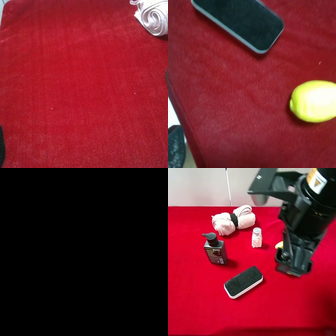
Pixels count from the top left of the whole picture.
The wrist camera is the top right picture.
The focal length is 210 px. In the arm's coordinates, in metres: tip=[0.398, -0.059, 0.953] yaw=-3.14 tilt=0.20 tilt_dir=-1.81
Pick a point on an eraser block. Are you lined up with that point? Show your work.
Eraser block: at (238, 21)
Where the gripper would land: (246, 75)
Gap right in the picture ≈ -0.012 m
Gap up in the picture ≈ 0.079 m
Picture right, in the arm's axes = (cos(yaw), sin(yaw)) = (cos(-3.14), sin(-3.14)) = (-1.000, -0.002)
Picture up, in the arm's axes = (-sin(yaw), cos(yaw)) = (0.002, -1.000)
Move = gap right * picture right + gap up * picture up = -0.012 * (-1.000, -0.002) + 0.079 * (0.002, -1.000) = (0.012, -0.079) m
Target = tip + move = (0.398, -0.059) + (0.012, -0.079) = (0.410, -0.138) m
Distance to move = sqrt(0.012^2 + (-0.079)^2) = 0.080 m
Lined up (within 0.02 m)? 0.080 >= 0.02, so no
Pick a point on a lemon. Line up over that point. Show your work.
Lemon: at (318, 100)
Where the gripper would land: (246, 75)
Gap right in the picture ≈ 0.098 m
Gap up in the picture ≈ -0.027 m
Picture right, in the arm's axes = (cos(yaw), sin(yaw)) = (cos(-3.14), sin(-3.14)) = (-1.000, -0.002)
Picture up, in the arm's axes = (-sin(yaw), cos(yaw)) = (0.002, -1.000)
Move = gap right * picture right + gap up * picture up = 0.098 * (-1.000, -0.002) + (-0.027) * (0.002, -1.000) = (-0.098, 0.027) m
Target = tip + move = (0.398, -0.059) + (-0.098, 0.027) = (0.300, -0.032) m
Distance to move = sqrt((-0.098)^2 + 0.027^2) = 0.102 m
Lined up to begin with (within 0.02 m)? 0.102 >= 0.02, so no
